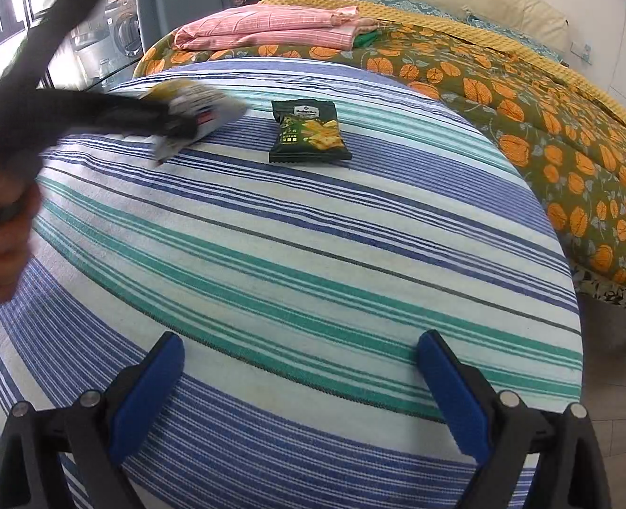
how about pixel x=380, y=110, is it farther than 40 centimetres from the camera No.
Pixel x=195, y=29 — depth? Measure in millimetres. Approximately 395 millimetres.
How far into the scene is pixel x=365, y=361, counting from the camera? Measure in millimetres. Approximately 109 millimetres.
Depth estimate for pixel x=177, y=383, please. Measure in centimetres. Approximately 9.9 centimetres.
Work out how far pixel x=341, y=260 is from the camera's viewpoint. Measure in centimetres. Approximately 14.0 centimetres.
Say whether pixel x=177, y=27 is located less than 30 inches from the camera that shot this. No.
